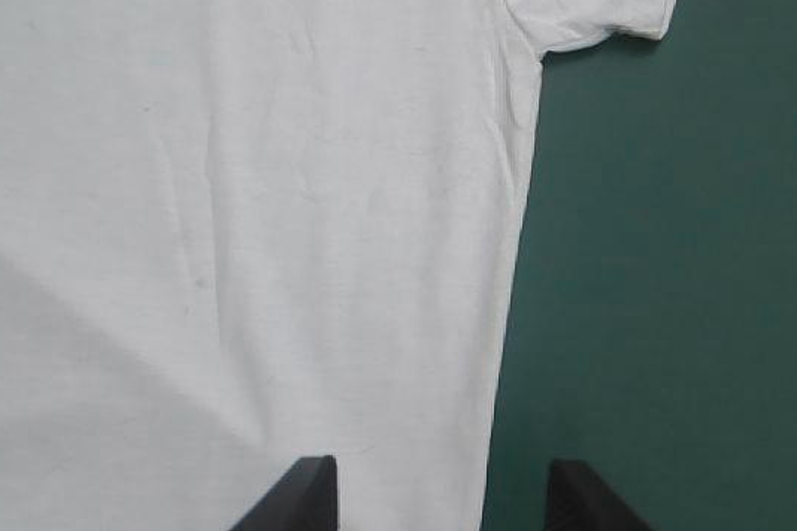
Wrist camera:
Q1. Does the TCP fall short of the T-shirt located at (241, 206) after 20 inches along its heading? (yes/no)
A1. No.

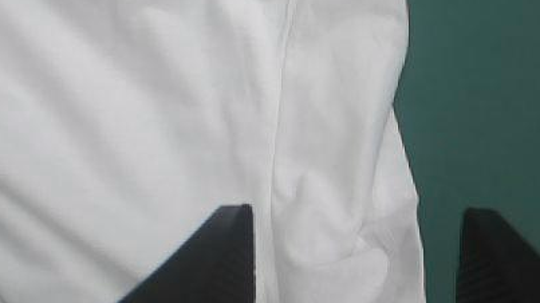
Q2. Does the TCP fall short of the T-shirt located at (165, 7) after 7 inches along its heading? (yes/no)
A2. Yes.

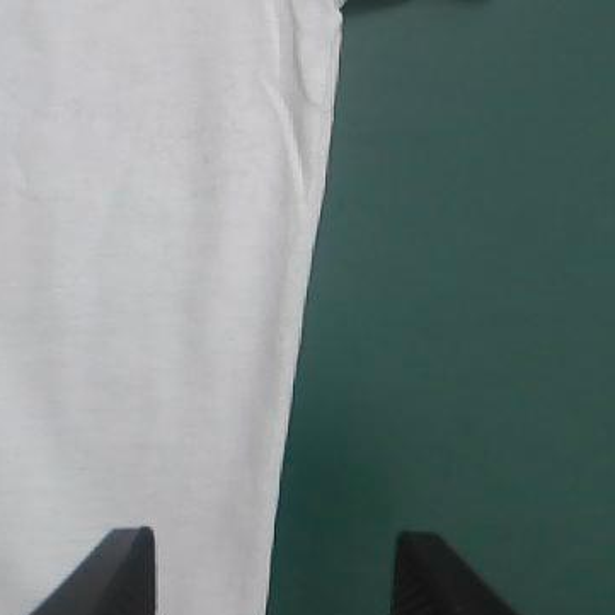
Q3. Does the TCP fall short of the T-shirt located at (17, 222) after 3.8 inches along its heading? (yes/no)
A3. Yes.

